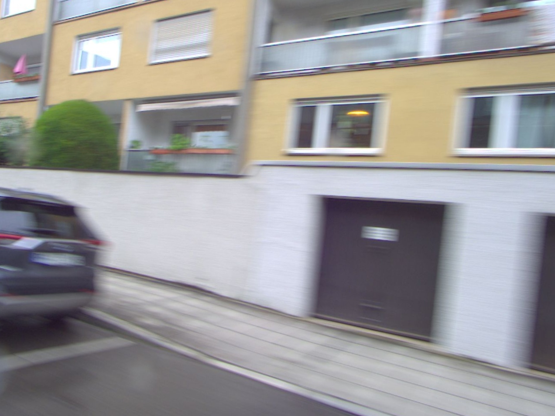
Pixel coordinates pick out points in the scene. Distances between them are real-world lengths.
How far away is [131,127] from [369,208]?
9844 mm

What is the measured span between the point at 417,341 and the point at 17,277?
18.5 feet

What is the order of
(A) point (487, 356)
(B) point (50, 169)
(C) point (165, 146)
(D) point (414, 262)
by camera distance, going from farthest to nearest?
(C) point (165, 146) > (B) point (50, 169) > (D) point (414, 262) > (A) point (487, 356)

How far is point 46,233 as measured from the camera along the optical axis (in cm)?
478

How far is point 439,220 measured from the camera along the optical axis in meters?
6.93

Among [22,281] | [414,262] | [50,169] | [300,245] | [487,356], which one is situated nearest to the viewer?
[22,281]

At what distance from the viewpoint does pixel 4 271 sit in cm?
397

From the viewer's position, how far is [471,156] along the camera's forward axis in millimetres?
9699

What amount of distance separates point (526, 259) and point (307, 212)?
3.21 metres

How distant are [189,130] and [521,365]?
38.3 feet

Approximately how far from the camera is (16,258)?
409 cm

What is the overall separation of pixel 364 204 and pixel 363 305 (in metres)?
1.62

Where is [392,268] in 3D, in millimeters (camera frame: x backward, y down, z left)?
(-7134, 944, -1818)

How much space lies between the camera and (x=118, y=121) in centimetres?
1618

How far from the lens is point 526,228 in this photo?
623 centimetres

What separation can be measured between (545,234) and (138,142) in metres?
11.8

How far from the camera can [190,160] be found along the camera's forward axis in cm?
1284

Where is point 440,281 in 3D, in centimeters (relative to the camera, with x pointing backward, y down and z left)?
(-680, 109, -246)

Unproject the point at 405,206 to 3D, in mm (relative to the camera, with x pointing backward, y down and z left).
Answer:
(-7133, -4, -2012)

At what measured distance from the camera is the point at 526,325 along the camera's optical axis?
631 cm

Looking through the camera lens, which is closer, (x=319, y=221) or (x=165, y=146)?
(x=319, y=221)

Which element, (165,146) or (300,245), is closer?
(300,245)

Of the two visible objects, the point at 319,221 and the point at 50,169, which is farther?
the point at 50,169
